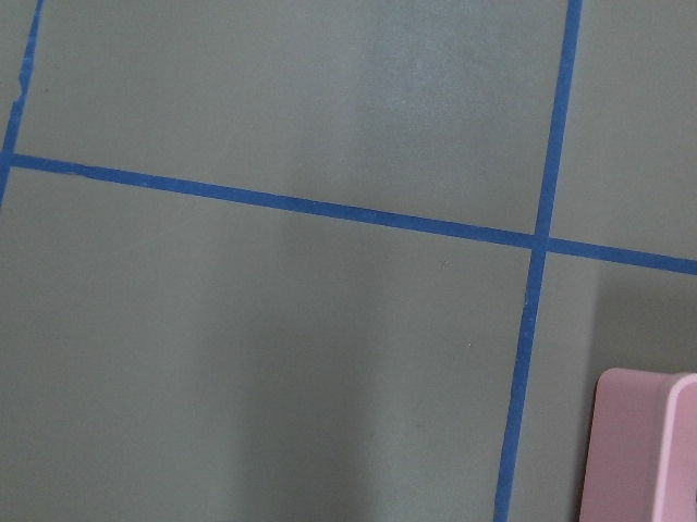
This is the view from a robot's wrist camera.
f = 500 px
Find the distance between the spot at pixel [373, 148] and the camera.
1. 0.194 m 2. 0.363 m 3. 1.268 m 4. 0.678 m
2
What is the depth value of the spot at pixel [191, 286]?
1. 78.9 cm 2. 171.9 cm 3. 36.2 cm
3
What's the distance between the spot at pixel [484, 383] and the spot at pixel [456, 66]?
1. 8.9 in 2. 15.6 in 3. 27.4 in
1
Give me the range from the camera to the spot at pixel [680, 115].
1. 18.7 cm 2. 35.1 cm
2
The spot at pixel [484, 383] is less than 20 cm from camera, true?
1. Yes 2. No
2
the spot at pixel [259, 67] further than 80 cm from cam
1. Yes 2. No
2
